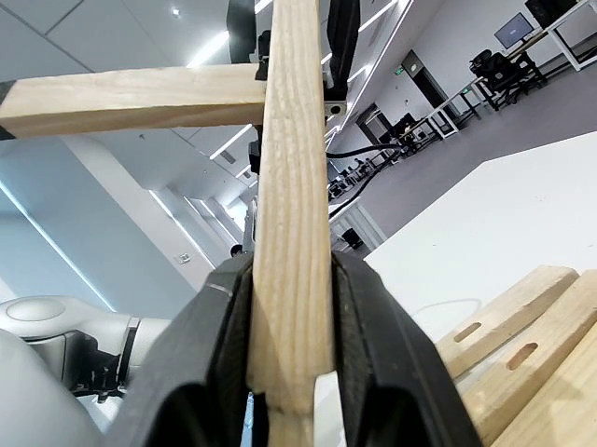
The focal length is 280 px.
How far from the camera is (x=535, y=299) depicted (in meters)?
0.234

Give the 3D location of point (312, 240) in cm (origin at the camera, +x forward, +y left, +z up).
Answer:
(8.3, -0.4, 0.0)

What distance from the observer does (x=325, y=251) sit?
0.267ft

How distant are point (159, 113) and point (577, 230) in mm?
403

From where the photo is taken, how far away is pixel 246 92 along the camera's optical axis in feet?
0.570

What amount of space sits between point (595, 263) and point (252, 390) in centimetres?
32.1

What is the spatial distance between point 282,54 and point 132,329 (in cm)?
31.2

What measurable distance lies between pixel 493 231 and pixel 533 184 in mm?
115

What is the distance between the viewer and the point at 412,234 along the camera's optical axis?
0.630 meters

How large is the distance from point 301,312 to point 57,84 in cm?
22.4

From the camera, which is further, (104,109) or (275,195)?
(104,109)

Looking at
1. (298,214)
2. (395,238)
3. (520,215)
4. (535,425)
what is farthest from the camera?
(395,238)

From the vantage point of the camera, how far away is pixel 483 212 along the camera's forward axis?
0.484 meters

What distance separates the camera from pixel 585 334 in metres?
0.185

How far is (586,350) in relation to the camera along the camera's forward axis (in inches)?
6.81

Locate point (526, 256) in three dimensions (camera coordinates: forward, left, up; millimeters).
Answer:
(320, -259, -19)

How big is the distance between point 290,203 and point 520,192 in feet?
1.691

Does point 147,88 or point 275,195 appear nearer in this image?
point 275,195

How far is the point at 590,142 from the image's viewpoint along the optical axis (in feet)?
1.342

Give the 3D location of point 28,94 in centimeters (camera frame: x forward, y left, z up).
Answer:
(17.8, 17.3, 9.3)

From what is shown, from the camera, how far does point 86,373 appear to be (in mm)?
281

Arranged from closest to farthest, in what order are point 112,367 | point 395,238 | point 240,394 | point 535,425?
point 240,394, point 535,425, point 112,367, point 395,238

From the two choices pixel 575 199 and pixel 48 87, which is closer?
pixel 48 87
